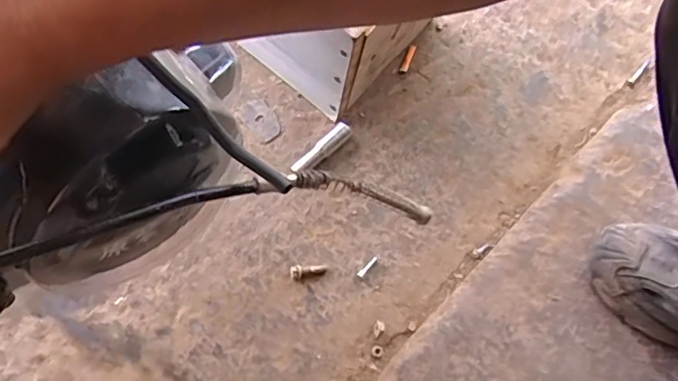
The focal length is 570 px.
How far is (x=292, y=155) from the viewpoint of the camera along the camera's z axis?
2.086 ft

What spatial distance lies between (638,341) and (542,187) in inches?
7.31

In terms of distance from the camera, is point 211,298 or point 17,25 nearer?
point 17,25

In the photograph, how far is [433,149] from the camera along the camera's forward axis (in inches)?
25.90

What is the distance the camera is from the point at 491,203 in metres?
0.636

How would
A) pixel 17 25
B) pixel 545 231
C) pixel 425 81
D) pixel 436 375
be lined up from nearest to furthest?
pixel 17 25, pixel 436 375, pixel 545 231, pixel 425 81

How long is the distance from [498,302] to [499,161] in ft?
0.562

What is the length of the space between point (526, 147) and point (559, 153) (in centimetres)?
4.0

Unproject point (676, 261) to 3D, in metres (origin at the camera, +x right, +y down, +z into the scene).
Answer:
(0.327, 0.068, 0.554)

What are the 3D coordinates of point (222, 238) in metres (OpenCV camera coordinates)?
(-0.123, 0.050, 0.594)

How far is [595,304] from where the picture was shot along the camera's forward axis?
57.8 centimetres

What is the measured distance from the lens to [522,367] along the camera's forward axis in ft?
1.805

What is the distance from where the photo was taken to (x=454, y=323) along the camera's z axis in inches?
22.09

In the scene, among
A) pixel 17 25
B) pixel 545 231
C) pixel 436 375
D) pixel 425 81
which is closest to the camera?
pixel 17 25

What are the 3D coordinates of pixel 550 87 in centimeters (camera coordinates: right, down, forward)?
(26.1, -12.7, 70.6)

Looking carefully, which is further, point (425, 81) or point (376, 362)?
point (425, 81)

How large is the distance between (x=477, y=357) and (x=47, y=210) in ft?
1.368

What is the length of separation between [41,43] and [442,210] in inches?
20.07

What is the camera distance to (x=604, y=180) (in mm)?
630

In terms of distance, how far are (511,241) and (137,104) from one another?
1.433 ft

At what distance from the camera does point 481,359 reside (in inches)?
21.62

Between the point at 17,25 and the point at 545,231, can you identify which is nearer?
the point at 17,25

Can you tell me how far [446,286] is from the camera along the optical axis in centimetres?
59.6
